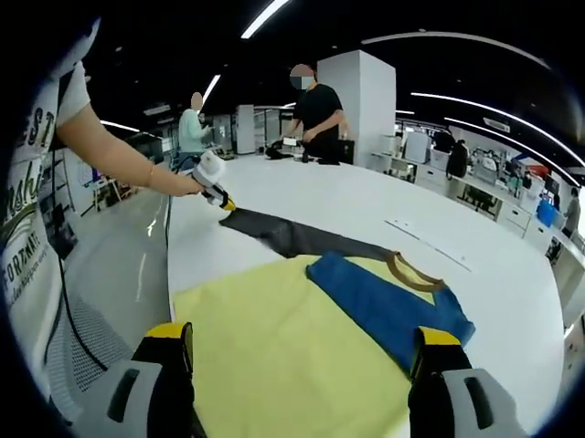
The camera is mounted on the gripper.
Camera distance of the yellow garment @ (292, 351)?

21.6 cm

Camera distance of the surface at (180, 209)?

62.9 cm

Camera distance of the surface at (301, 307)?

28.0 cm

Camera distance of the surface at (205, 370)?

18.0 cm

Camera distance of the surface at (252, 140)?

534.7 cm

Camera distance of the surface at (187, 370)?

6.0 cm

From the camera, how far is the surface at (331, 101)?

126.0 cm

